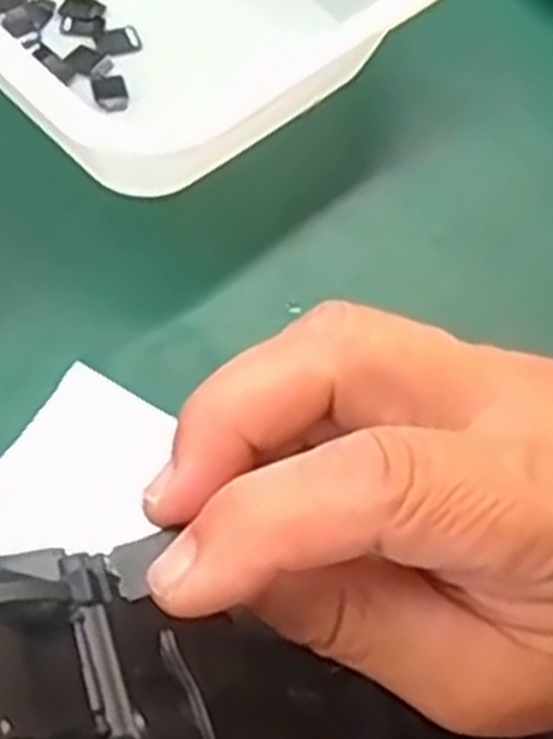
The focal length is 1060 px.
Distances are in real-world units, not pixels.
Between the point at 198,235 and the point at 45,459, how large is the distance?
0.11 metres

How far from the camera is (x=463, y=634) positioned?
7.84 inches

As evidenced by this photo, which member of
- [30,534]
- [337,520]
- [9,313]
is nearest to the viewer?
[337,520]

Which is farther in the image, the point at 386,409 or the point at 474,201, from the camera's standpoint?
the point at 474,201

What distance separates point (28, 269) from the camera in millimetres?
372

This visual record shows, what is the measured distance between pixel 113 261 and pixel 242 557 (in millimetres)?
220

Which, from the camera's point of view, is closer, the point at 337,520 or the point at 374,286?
the point at 337,520

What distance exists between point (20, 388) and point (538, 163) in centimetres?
22.7

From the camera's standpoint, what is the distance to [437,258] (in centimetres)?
41.2

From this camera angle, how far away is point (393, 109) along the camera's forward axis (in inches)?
17.06

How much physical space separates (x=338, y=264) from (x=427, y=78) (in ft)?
0.32

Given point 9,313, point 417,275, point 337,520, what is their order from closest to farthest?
point 337,520 → point 9,313 → point 417,275

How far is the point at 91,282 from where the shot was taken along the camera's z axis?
0.38 meters

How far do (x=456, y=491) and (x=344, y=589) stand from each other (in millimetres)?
34

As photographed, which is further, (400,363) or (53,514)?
(53,514)

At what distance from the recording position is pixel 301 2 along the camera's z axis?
17.74 inches

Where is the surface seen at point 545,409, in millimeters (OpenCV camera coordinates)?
(48, 7, 194)

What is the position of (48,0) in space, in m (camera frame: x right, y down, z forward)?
(-0.098, -0.159, 0.444)

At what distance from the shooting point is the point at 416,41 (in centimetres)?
44.9

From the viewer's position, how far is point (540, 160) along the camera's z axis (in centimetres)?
43.7

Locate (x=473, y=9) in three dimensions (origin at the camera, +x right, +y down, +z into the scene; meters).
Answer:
(0.085, -0.157, 0.463)

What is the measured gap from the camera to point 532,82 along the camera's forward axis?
450 millimetres

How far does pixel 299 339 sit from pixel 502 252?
24.5cm
